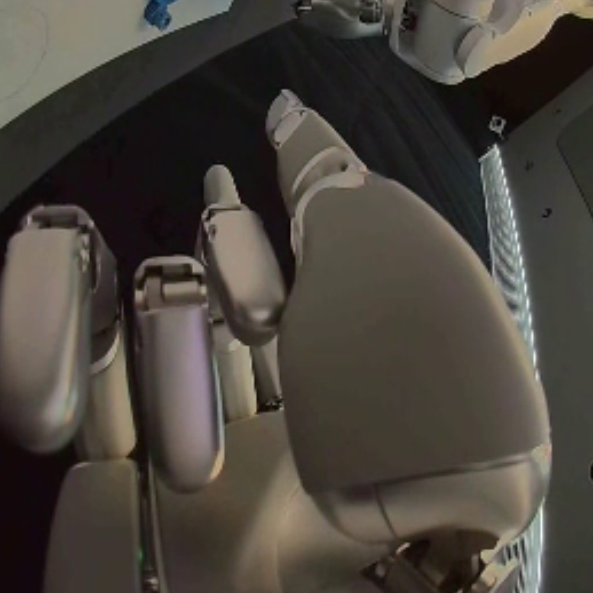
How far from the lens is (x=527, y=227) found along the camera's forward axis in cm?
161.9

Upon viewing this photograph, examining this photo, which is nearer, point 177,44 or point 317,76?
point 177,44

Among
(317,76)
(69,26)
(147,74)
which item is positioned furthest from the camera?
(317,76)

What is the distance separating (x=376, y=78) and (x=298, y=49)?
2.234 ft

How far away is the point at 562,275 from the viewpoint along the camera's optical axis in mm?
1296

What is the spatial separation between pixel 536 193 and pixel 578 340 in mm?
985

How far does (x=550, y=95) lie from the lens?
184.7cm

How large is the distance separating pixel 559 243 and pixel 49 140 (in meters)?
2.11

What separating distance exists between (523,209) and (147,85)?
7.311ft

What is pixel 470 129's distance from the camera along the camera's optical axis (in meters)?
2.25

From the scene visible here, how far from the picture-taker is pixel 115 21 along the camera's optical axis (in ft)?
0.61

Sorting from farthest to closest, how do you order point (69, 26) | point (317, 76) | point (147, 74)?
point (317, 76) > point (147, 74) > point (69, 26)

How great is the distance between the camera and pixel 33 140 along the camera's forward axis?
0.659 ft

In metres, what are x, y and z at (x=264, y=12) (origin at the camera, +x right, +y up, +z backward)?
(-0.063, 0.414, -0.461)

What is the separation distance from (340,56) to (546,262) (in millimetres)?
1476

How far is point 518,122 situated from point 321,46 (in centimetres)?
206.9

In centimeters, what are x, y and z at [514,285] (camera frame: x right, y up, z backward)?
(126.1, 0.9, -153.0)

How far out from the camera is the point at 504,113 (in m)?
2.08

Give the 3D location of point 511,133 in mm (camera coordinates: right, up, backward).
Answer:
(1908, 1076, -2133)

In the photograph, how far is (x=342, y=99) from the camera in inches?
46.35

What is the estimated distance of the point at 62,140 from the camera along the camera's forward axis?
0.24 metres

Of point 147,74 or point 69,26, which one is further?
point 147,74
